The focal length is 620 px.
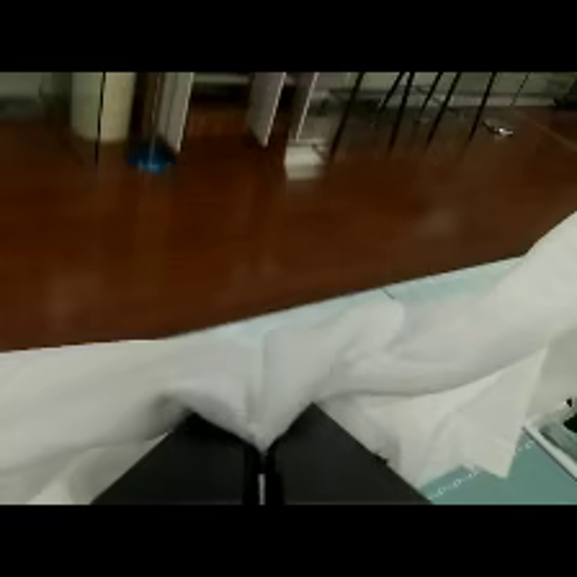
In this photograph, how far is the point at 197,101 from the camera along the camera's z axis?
1.06 meters
